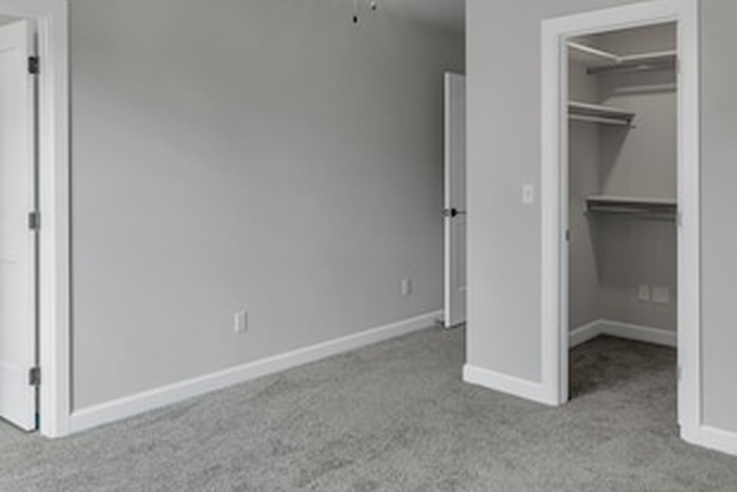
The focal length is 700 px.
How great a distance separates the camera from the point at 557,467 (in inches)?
128

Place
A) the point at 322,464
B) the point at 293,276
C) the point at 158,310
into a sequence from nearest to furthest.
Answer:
1. the point at 322,464
2. the point at 158,310
3. the point at 293,276

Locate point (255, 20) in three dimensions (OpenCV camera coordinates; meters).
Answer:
(-0.71, -1.41, 4.19)

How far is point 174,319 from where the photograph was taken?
397 centimetres

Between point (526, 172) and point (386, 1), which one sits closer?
point (526, 172)

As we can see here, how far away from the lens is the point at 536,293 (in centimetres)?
406

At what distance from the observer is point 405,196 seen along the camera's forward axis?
543 centimetres

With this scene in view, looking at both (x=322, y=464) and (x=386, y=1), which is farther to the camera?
(x=386, y=1)

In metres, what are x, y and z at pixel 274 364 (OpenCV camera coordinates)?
(-0.60, 0.73, 4.52)

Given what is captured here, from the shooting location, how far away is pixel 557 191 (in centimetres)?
392

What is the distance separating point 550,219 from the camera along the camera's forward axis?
3.93m

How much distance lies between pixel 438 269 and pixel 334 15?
2270 millimetres

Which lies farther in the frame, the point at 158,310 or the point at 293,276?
the point at 293,276

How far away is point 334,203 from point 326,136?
47 cm

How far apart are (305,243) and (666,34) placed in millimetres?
2951

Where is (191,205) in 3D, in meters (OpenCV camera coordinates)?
(-1.02, -0.24, 3.99)

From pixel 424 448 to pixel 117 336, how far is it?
5.50ft

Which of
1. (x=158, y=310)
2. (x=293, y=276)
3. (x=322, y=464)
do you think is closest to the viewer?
(x=322, y=464)

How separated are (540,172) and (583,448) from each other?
144cm

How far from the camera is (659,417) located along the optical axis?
382 cm

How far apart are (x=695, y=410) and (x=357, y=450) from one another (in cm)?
161

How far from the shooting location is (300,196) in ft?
15.1

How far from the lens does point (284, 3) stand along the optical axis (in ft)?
14.2
